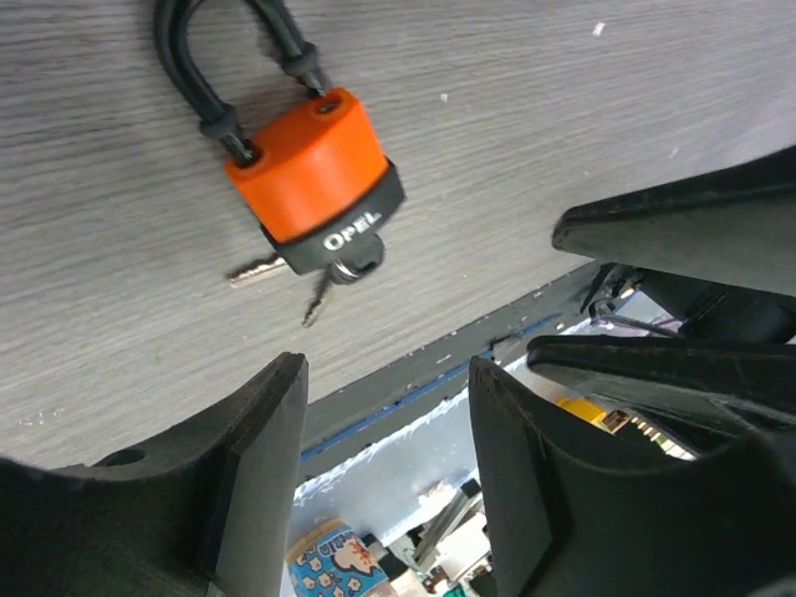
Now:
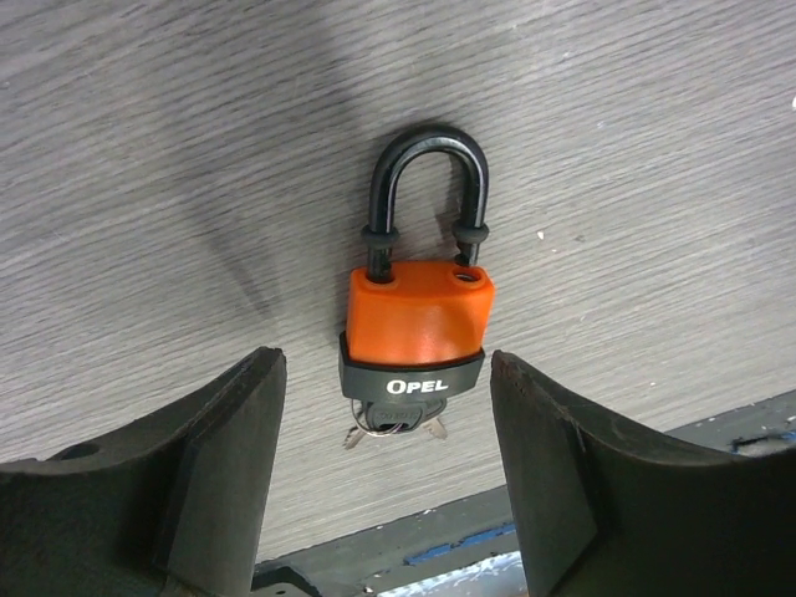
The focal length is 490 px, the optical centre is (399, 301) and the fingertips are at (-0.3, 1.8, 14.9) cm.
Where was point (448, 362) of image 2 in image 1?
[364, 192]
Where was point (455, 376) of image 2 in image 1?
[379, 200]
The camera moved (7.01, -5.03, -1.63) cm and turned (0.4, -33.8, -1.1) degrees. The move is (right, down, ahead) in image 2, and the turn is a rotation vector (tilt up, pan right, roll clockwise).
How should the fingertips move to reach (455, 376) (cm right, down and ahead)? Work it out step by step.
Same point in image 1: (379, 200)
Lens distortion: small
With the camera's turn undone = (379, 200) rotated by (-0.4, 33.8, 1.1) degrees = (701, 189)
Parallax in x = 701 - 455 = 246 px
Pixels from centre = 701 - 399 = 302 px
Depth = (focal length * move right - pixels from centre * move ahead) / parallax = (490 * 7.01 - 302 * (-1.63)) / 246 = (3434.9 - (-492.26)) / 246 = 3927.16 / 246 = 16.0 cm
Right of the camera = (x - centre x) * depth / focal length = (455 - 399) * 16.0 / 490 = 1.8 cm
Down from the camera = (y - centre y) * depth / focal length = (376 - 301) * 16.0 / 490 = 2.4 cm
Offset = (right, down, depth) - fingertips = (1.8, 2.4, 16.0) - (-0.3, 1.8, 14.9) = (2.1, 0.6, 1.1) cm
Between the fingers? maybe
